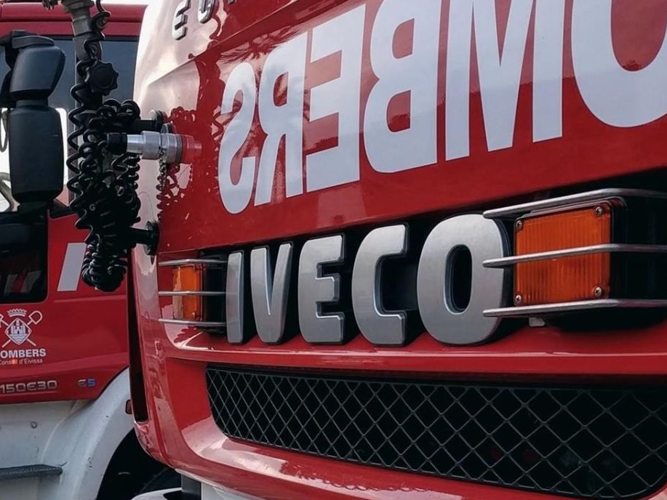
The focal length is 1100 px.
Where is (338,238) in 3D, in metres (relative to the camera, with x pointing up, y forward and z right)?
(0.02, 1.66, 0.01)

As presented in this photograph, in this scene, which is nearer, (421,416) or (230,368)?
(421,416)

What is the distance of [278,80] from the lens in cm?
183

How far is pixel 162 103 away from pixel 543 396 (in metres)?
1.21

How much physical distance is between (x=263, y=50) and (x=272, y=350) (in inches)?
20.3

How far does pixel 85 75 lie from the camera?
82.5 inches

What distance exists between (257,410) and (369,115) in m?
0.67

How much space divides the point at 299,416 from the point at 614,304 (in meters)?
0.83

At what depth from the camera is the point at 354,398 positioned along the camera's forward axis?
5.64 feet

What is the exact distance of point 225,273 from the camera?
2019 mm

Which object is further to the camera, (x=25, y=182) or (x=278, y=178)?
(x=25, y=182)

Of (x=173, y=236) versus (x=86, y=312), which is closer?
(x=173, y=236)

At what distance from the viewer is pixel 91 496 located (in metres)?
4.17

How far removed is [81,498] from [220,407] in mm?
2230

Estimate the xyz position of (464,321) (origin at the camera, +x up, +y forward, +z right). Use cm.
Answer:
(-9, 140, 17)

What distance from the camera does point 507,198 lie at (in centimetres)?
136

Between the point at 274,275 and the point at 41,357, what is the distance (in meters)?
2.68

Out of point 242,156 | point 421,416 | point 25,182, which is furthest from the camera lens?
point 25,182

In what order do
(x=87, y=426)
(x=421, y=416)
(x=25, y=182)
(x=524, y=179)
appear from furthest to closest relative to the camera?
(x=87, y=426), (x=25, y=182), (x=421, y=416), (x=524, y=179)

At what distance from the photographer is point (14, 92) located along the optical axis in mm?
2602

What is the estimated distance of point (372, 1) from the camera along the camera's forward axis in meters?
1.62

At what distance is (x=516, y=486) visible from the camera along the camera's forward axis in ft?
4.55

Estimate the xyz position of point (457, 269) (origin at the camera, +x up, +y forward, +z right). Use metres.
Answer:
(-0.03, 1.44, 0.16)
